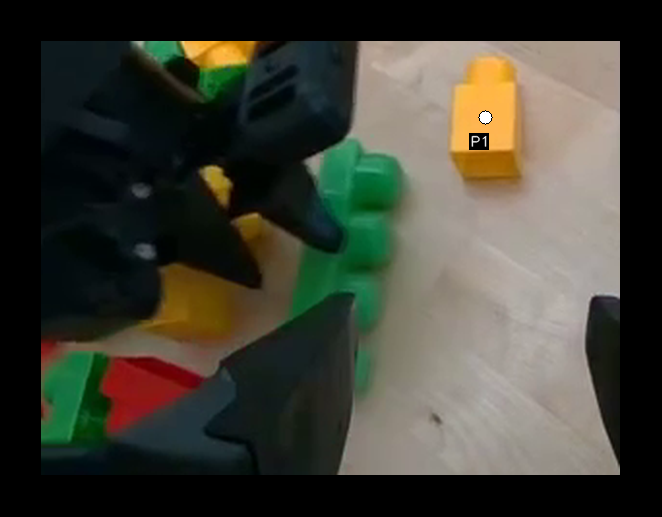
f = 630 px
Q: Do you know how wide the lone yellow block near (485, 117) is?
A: 3.4 cm.
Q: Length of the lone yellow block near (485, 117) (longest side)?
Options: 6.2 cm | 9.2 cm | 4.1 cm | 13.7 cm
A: 6.2 cm
